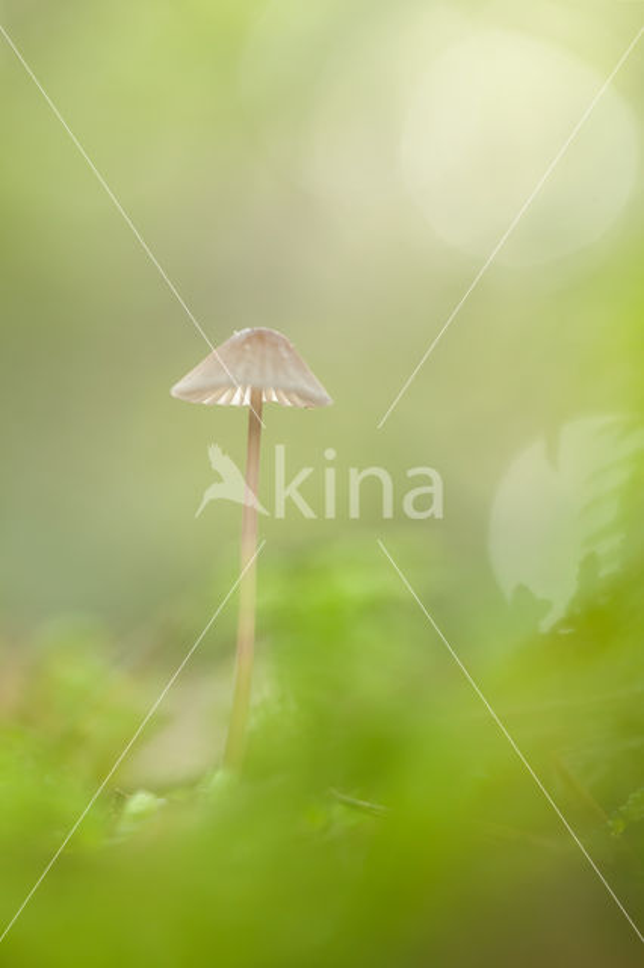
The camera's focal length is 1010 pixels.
The estimate for the length of the mushroom at pixel (x=250, y=386) is 5.3 centimeters.
The real-world width of the mushroom at pixel (x=250, y=386) is close to 2.0 centimeters.
The mushroom at pixel (x=250, y=386) sits 12.2 centimeters from the camera.
